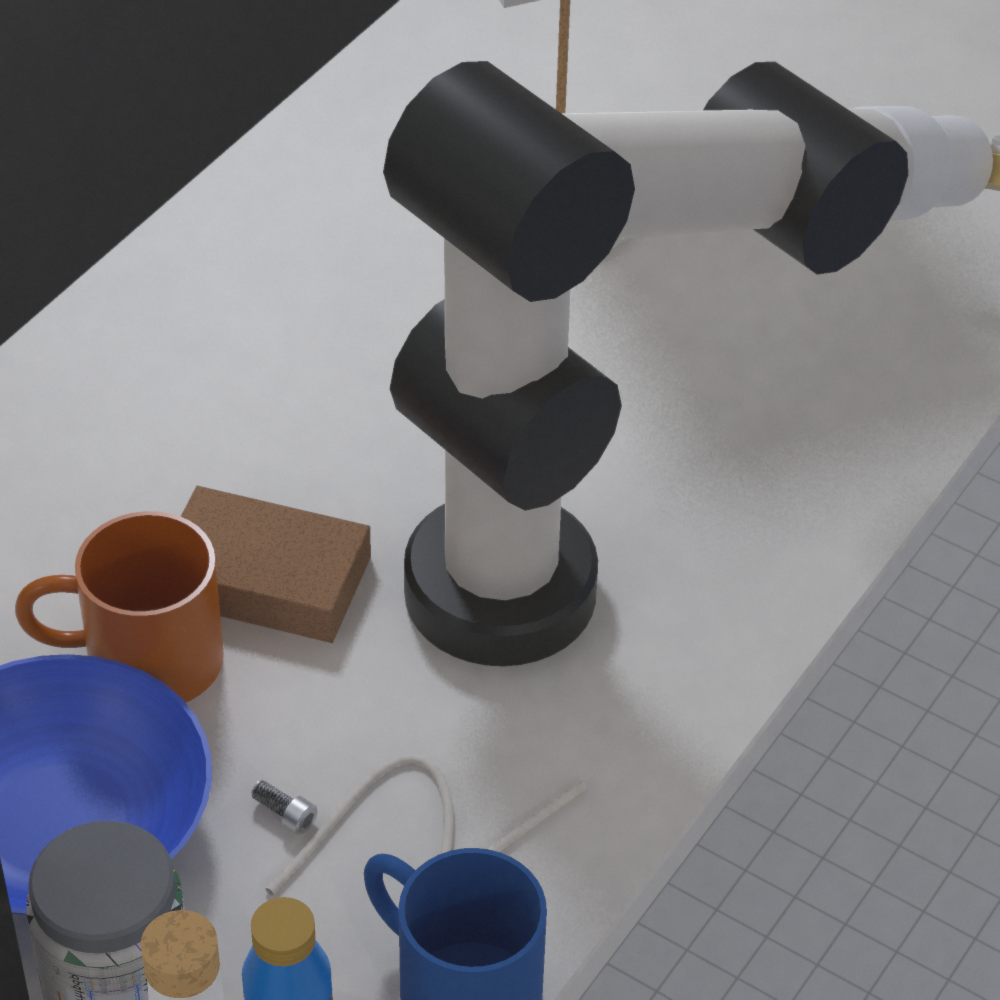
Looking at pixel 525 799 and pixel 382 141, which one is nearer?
pixel 525 799

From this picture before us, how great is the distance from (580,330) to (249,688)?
1.169ft

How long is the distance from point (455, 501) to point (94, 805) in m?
0.26

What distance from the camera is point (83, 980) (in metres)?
1.29

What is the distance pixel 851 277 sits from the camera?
1.77 meters

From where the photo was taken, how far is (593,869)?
4.748ft

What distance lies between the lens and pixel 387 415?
1.68 meters

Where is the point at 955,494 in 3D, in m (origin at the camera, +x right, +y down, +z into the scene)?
(0.283, -0.003, 1.668)

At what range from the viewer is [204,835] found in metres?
1.46

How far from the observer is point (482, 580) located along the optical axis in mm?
1521

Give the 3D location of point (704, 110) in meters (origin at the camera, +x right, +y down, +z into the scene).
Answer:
(0.115, -0.218, 1.503)

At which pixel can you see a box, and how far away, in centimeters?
[281,562], 155.4 centimeters

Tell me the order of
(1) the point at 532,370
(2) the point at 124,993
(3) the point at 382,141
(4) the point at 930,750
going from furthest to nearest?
(4) the point at 930,750, (3) the point at 382,141, (1) the point at 532,370, (2) the point at 124,993

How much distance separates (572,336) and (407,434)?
137 mm

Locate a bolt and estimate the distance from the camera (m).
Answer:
[286, 807], 1.455 m

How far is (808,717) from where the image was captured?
2.71 m

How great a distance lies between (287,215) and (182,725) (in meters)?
0.46

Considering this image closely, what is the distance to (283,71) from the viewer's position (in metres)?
2.21

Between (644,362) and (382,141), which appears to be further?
(382,141)
